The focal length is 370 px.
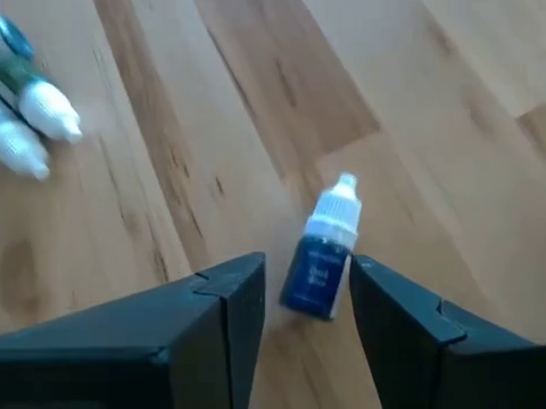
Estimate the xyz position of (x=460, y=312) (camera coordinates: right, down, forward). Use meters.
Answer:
(0.035, 0.021, 0.069)

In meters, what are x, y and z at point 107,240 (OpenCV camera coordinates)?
(-0.065, 0.014, 0.144)

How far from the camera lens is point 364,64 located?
150 millimetres

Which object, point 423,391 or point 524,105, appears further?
point 524,105

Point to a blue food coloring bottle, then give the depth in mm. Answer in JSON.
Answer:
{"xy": [319, 264], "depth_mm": 112}

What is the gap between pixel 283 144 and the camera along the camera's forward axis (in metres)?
0.145

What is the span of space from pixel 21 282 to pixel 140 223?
53 mm

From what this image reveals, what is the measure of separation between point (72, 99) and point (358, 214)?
137mm

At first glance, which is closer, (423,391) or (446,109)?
(423,391)

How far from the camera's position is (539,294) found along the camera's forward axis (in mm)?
117

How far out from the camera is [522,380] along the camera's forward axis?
0.135 feet

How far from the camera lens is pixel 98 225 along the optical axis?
147 millimetres

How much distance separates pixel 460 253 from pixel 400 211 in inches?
0.94

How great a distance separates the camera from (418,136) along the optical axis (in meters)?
0.138

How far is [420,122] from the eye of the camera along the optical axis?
0.139m

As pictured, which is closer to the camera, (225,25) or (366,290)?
(366,290)

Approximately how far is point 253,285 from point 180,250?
6.1 centimetres

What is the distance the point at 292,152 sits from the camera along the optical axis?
0.143 meters
